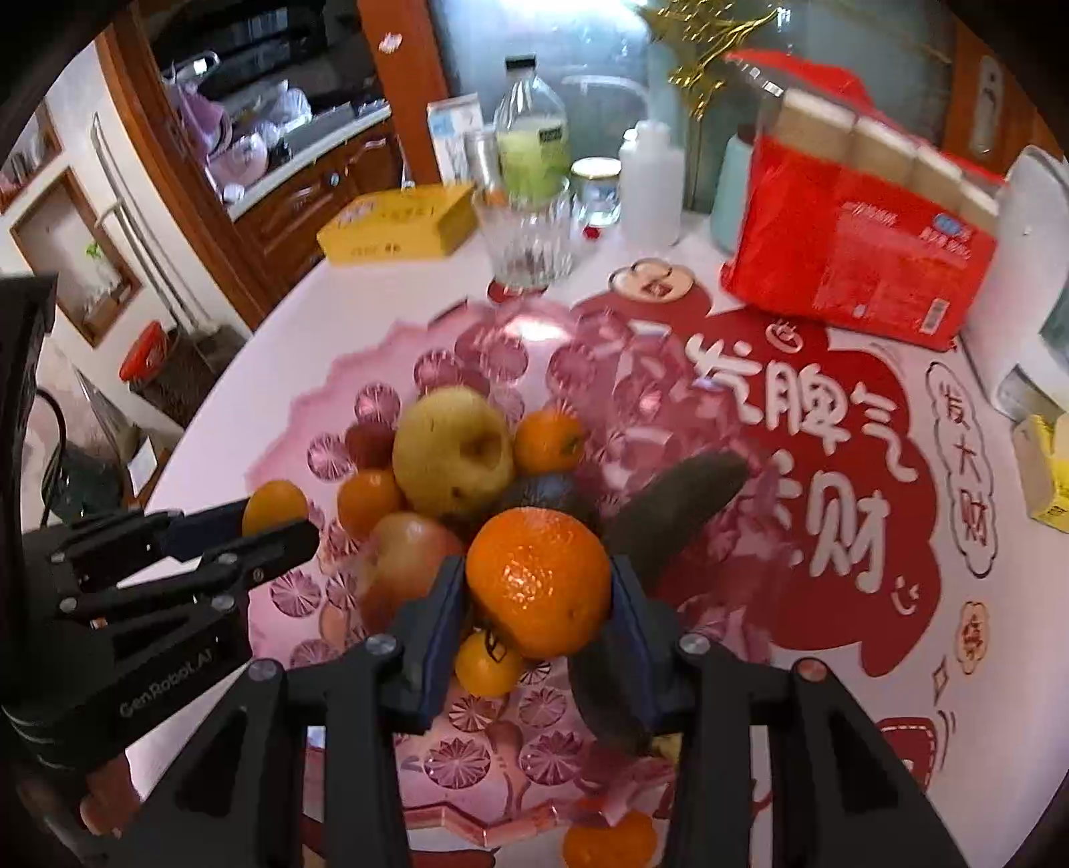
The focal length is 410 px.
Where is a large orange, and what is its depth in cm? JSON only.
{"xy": [540, 583], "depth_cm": 9.8}
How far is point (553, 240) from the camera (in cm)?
32.3
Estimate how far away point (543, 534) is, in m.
0.105
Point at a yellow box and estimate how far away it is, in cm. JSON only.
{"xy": [428, 221], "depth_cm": 35.1}
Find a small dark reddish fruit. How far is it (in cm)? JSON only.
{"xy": [369, 441], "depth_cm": 21.1}
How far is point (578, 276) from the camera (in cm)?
34.5
